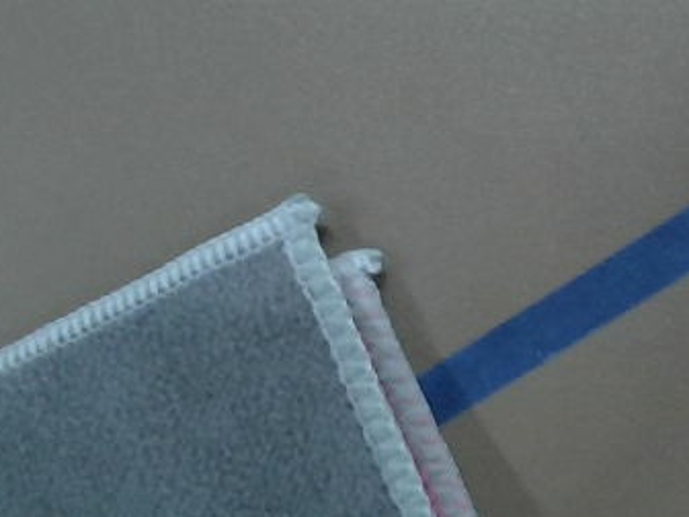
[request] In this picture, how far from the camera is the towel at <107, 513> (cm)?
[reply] 19.0
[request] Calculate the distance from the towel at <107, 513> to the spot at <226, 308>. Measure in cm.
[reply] 4.7
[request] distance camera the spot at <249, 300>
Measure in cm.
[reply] 18.3
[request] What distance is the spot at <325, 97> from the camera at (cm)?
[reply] 18.6
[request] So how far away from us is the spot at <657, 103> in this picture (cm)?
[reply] 16.9
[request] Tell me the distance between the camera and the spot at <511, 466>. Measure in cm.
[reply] 17.5
